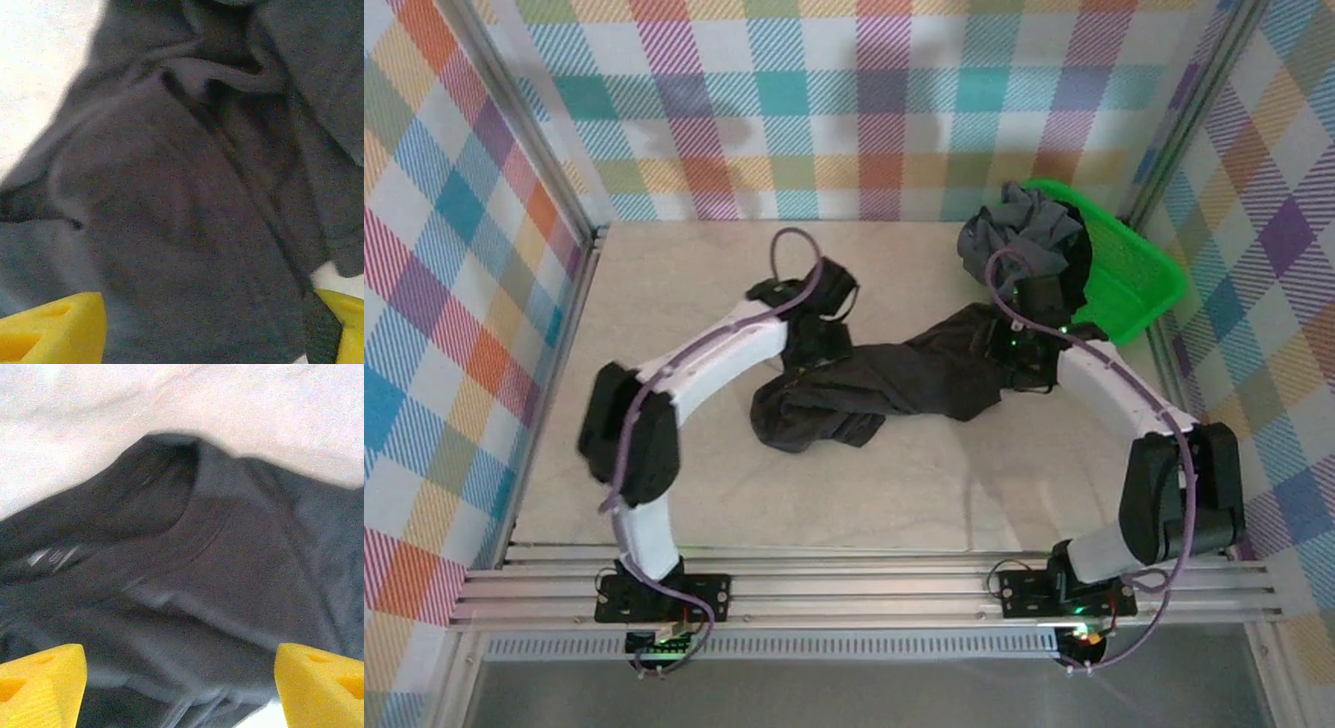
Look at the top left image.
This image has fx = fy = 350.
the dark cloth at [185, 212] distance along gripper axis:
95 millimetres
